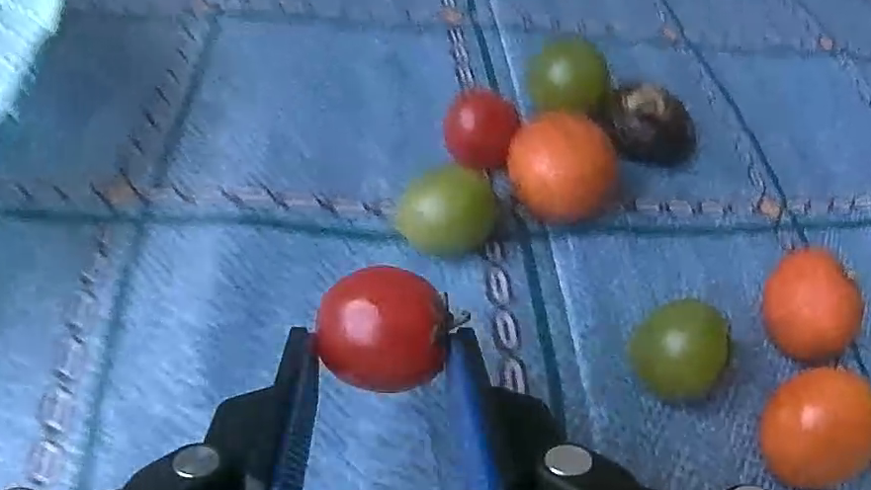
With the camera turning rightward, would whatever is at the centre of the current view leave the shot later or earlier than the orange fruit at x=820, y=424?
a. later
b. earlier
b.
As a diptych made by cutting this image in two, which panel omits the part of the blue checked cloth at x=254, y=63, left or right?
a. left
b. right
b.
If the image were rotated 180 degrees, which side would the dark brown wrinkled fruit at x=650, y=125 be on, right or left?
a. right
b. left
b.
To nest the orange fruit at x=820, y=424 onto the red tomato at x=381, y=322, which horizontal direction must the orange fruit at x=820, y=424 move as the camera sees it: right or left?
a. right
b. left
b.
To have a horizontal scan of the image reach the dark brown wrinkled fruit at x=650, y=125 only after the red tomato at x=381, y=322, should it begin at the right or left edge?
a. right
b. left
b.
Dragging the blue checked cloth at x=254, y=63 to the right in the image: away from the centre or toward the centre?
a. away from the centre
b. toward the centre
b.
